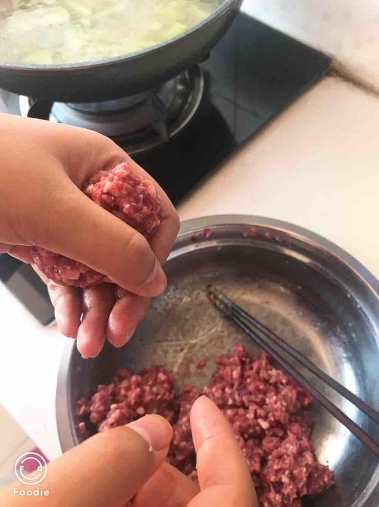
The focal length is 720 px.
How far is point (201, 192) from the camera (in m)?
0.71
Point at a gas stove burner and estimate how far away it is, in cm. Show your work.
Pixel: (131, 112)
Opposite edges: (23, 115), (199, 105)
Apparent span = sqrt((199 - 23)^2 + (115 - 105)^2) = 176 px
Actual span: about 18.0 cm
Distance = focal length * actual span / apparent span = 720 * 18.0 / 176 = 73.6 cm
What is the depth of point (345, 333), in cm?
61.9
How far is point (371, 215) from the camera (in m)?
0.67
